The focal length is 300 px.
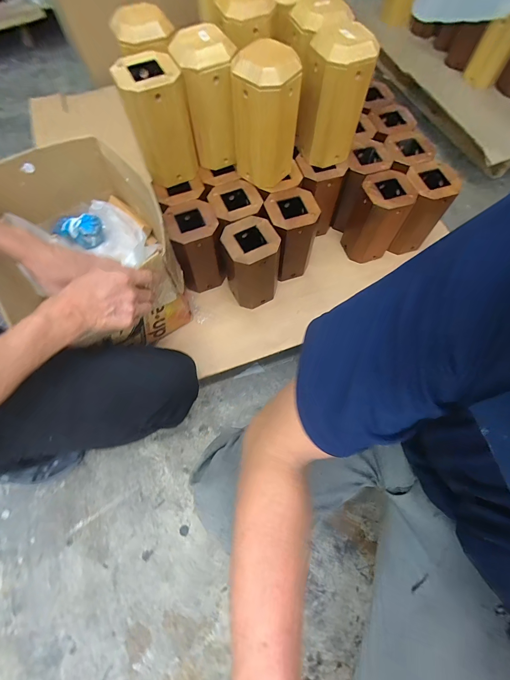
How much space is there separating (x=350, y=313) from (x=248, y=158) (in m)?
0.491

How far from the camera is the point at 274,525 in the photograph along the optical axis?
219mm

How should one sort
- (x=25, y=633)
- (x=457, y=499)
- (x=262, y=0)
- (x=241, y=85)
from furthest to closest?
1. (x=25, y=633)
2. (x=262, y=0)
3. (x=241, y=85)
4. (x=457, y=499)

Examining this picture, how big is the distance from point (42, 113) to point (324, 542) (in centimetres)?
148.2

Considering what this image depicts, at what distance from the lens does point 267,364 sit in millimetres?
750

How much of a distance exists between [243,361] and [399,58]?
1.252 meters

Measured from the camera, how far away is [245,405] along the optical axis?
2.358 ft

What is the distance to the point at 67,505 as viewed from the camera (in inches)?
25.14

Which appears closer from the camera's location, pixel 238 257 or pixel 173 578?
pixel 238 257

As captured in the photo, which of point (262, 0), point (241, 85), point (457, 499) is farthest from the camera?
point (262, 0)

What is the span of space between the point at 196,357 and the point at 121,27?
23.33 inches

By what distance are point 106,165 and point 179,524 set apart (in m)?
0.765

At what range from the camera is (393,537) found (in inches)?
17.37

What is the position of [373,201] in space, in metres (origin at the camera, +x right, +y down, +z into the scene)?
(0.237, -0.275, 0.597)

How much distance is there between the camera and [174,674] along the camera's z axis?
53.8cm

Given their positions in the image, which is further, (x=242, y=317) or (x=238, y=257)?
(x=242, y=317)

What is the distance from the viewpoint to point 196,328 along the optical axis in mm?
684

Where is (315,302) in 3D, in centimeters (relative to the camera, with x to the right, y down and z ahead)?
(14.1, -8.7, 69.8)

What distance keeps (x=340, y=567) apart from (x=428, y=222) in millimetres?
748

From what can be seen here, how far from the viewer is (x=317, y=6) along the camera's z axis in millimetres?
505

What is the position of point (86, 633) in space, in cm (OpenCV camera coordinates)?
(-31.3, 54.6, 55.8)

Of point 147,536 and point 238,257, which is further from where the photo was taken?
point 147,536

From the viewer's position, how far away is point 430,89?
103.4 cm
